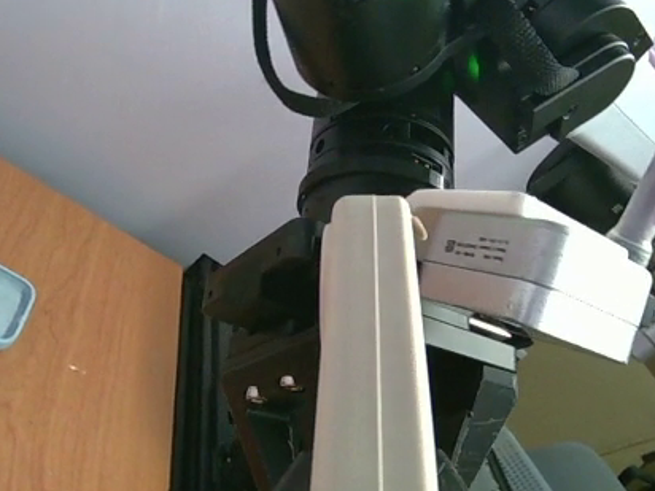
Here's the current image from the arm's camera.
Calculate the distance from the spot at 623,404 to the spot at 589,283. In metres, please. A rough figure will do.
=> about 3.34m
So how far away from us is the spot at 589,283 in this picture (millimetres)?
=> about 131mm
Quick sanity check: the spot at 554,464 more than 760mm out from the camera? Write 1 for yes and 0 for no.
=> 1
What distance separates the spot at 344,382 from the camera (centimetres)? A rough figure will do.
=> about 7cm
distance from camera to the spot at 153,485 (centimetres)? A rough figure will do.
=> about 47cm
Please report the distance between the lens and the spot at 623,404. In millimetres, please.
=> about 3033mm
